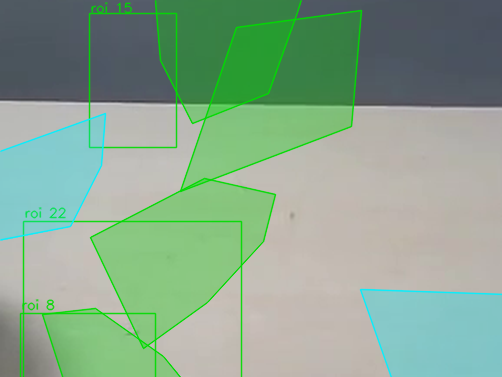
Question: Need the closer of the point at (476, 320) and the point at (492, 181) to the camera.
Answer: The point at (476, 320)

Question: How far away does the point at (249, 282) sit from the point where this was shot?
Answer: 43.6 centimeters

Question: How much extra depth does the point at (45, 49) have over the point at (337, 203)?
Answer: 46.2 centimeters

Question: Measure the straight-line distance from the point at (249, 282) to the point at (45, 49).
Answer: 59.9 centimeters

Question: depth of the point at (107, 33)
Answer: 93.2 centimeters

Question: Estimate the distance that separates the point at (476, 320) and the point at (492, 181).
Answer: 14.0 centimeters

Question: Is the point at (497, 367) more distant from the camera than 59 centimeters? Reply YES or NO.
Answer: NO

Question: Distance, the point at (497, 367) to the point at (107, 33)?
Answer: 66.7 centimeters

